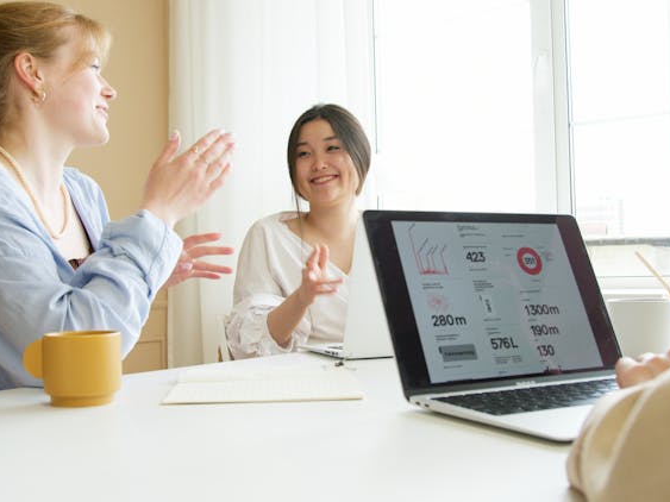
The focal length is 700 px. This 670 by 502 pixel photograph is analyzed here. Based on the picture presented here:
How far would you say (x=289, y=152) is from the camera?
7.47 ft

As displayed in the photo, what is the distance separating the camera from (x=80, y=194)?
1627 millimetres

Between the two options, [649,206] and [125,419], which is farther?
[649,206]

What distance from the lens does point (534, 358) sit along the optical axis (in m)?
0.86

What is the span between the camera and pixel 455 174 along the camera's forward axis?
286 centimetres

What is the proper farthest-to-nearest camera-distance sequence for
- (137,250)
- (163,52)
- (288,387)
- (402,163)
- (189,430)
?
1. (163,52)
2. (402,163)
3. (137,250)
4. (288,387)
5. (189,430)

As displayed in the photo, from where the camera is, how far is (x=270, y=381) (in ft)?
3.21

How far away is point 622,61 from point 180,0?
2062 millimetres

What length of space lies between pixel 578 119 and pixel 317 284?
5.19 feet

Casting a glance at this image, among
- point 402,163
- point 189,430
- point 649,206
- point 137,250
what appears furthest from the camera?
point 402,163

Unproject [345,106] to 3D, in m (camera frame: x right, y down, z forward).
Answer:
(0.04, -0.60, 2.92)

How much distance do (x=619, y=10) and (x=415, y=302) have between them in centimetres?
214

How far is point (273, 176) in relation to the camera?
3101 millimetres

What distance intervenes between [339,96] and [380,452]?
2463 mm

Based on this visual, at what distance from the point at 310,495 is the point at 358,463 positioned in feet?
0.27

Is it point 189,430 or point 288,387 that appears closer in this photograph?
point 189,430

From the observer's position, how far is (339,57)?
2946 mm

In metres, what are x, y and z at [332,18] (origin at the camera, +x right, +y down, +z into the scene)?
(-0.01, -0.98, 2.95)

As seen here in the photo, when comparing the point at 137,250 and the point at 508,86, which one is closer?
the point at 137,250

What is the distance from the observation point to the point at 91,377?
83 cm

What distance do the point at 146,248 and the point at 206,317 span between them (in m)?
2.12

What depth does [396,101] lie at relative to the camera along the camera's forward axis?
10.1ft

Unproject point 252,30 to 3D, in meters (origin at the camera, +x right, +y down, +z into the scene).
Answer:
(-0.37, -0.99, 3.15)
